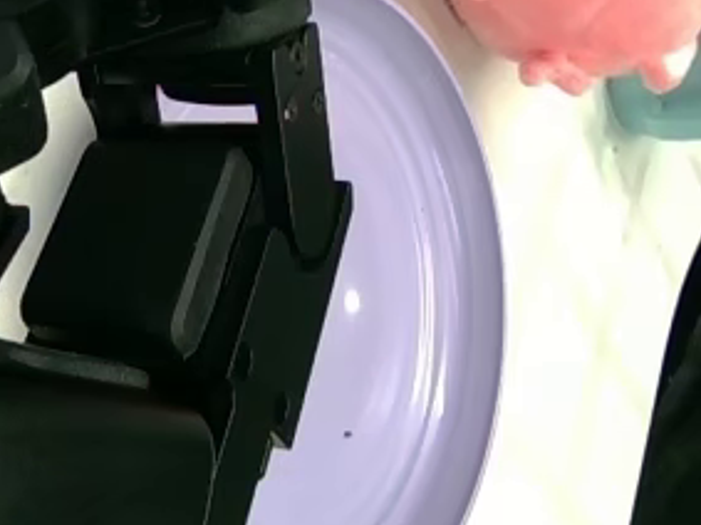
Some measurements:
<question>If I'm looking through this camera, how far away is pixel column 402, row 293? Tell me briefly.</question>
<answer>It's roughly 36.5 cm from the lens.</answer>
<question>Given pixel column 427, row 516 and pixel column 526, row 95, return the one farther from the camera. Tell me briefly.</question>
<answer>Pixel column 526, row 95, I'd say.</answer>
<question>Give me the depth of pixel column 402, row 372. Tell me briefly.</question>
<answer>Maybe 36.4 cm.</answer>
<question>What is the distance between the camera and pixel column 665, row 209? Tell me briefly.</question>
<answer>The camera is 62.1 cm from pixel column 665, row 209.</answer>
